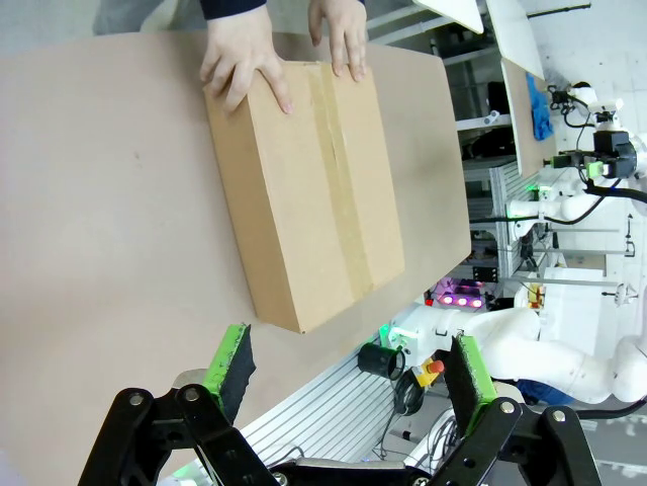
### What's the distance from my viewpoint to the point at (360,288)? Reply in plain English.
The point at (360,288) has a depth from the camera of 550 millimeters.

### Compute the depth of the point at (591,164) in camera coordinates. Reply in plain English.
From the lens, the point at (591,164) is about 521 millimeters away.

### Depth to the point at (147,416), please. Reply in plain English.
The depth of the point at (147,416) is 96 millimeters.

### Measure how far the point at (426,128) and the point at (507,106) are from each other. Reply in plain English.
The 3D distance between the point at (426,128) and the point at (507,106) comes to 2247 millimeters.

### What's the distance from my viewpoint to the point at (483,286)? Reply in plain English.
The camera sees the point at (483,286) at a depth of 2318 millimeters.

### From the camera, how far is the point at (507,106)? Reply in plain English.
The z-distance from the camera to the point at (507,106) is 2554 millimeters.

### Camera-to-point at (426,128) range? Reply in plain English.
The camera's distance to the point at (426,128) comes out to 866 millimeters.

